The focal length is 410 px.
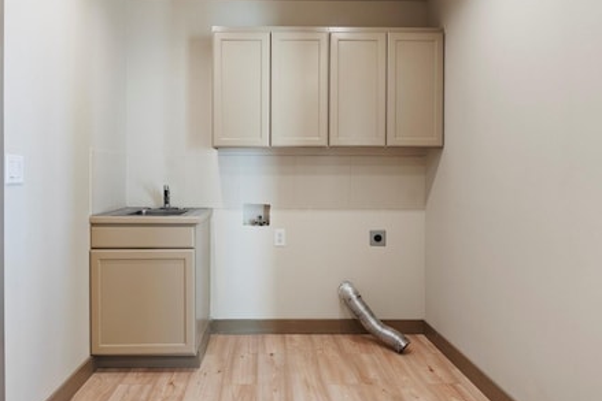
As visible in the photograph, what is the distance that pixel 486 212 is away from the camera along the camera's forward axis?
89.1 inches

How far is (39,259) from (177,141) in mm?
1411

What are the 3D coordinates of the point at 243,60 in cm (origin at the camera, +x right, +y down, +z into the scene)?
(-39, -94, 266)

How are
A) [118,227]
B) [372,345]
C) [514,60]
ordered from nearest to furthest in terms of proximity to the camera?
[514,60] < [118,227] < [372,345]

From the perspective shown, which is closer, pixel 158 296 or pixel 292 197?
pixel 158 296

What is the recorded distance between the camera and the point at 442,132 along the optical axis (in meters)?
2.80

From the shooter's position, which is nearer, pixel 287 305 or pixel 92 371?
pixel 92 371

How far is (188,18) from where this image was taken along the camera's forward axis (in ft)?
9.57

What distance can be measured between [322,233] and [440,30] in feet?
5.34

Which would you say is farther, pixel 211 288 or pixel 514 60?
pixel 211 288

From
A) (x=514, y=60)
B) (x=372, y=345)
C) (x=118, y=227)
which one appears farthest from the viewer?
(x=372, y=345)

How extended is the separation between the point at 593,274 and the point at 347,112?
1.64 m

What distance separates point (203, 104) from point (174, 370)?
181cm

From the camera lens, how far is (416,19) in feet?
10.1

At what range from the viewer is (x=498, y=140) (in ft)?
6.96

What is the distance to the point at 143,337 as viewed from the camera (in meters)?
2.41

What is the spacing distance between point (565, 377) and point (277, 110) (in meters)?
2.02

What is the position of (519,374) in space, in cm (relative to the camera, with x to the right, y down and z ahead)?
(100, 80, 202)

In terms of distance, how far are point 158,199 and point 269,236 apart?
0.87 metres

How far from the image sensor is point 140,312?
2395mm

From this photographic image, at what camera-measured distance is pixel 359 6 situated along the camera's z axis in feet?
9.95

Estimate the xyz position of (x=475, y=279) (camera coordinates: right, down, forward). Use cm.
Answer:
(97, 44, 241)

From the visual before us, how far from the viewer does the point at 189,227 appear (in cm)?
239
